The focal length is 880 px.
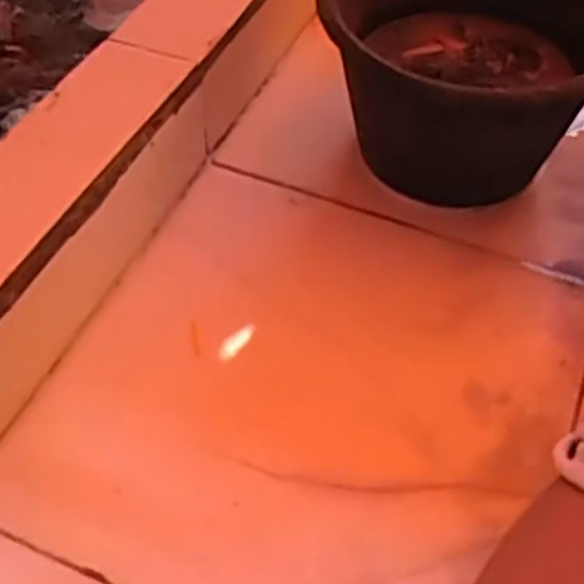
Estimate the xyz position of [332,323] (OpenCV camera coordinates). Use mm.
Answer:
(33, 26, 719)

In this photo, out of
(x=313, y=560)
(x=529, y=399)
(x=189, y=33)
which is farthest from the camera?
(x=189, y=33)

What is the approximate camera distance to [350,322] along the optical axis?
2.359 feet

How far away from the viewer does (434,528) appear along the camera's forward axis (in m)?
0.610

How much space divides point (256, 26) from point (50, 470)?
0.468 metres

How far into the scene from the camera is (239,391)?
26.91 inches

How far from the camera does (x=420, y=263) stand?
757 millimetres

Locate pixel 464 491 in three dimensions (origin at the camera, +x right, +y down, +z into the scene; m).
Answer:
(0.120, 0.139, 0.626)

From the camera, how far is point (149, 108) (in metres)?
0.718

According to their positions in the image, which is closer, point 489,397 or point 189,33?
point 489,397

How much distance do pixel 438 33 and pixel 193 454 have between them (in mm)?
445

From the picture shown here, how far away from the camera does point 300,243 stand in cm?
77.1

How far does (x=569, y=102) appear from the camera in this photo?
0.691m

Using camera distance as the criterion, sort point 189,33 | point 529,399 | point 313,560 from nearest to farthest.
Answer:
1. point 313,560
2. point 529,399
3. point 189,33

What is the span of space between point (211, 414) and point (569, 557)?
0.413 meters

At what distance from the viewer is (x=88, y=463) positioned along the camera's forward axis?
62.9cm

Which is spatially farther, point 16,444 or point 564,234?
point 564,234

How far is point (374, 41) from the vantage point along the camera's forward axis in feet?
2.659

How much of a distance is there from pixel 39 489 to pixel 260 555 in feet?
0.529

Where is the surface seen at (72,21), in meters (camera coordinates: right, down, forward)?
(-0.288, -0.354, 1.129)

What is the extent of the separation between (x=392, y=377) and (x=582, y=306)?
17.8cm

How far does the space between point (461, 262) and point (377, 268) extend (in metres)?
0.073

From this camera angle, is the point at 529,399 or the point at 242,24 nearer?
the point at 529,399
